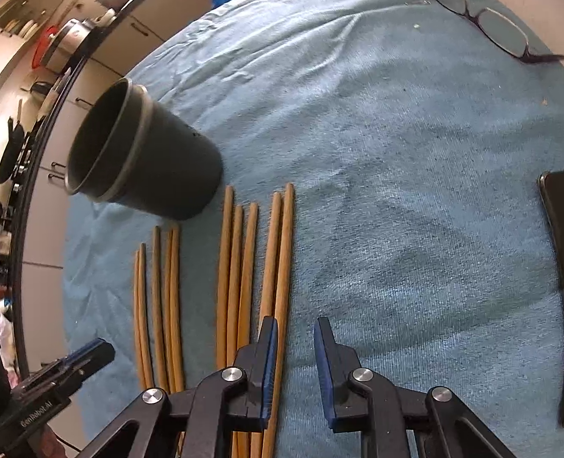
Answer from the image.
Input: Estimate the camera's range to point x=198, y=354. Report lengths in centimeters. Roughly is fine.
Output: 17 centimeters or so.
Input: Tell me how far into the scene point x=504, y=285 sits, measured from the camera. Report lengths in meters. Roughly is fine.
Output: 0.10 meters from the camera.
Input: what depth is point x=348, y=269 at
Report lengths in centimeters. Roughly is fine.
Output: I'd say 14 centimeters.
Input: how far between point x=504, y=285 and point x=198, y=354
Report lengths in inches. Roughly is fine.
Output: About 8 inches.
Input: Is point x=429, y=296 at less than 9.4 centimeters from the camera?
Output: No.
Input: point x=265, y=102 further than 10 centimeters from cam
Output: Yes.
